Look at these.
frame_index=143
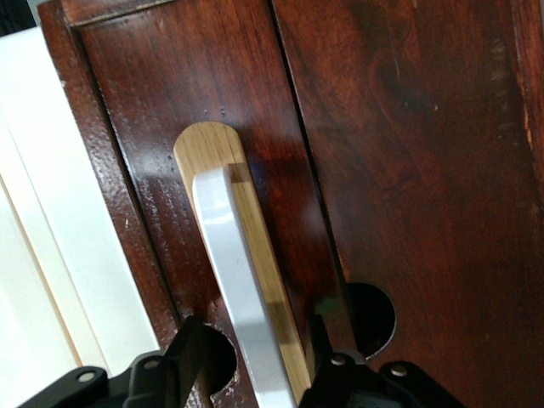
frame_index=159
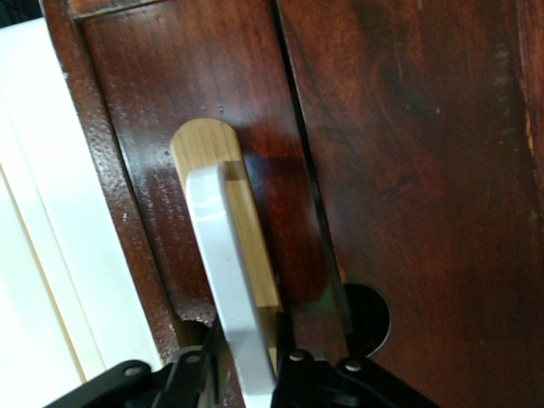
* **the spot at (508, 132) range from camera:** 14.8 centimeters
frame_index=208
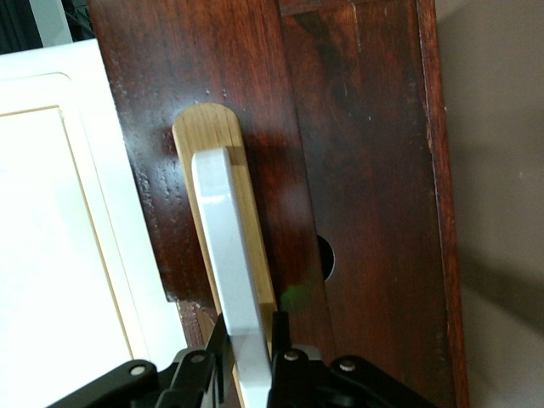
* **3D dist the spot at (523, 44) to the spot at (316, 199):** 13.5 centimeters
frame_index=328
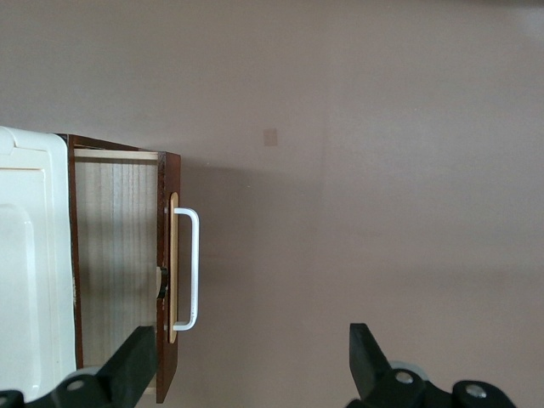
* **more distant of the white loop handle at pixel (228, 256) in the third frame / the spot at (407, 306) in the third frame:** the spot at (407, 306) in the third frame
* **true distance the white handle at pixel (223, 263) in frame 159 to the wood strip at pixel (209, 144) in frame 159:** 5.3 centimeters
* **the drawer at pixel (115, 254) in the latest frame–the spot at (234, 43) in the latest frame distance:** 39.2 centimeters
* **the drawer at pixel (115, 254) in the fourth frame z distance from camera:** 45.5 centimeters
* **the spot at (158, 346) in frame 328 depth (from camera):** 43.2 centimeters
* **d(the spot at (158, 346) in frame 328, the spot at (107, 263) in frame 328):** 13.4 centimeters
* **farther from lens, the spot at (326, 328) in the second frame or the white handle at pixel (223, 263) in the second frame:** the spot at (326, 328) in the second frame
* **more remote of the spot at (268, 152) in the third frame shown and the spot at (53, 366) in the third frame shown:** the spot at (53, 366) in the third frame shown
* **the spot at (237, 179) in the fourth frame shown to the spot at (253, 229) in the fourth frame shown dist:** 9.7 centimeters
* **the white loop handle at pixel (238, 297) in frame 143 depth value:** 12.6 centimeters
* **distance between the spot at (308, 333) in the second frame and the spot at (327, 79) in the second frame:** 11.9 centimeters
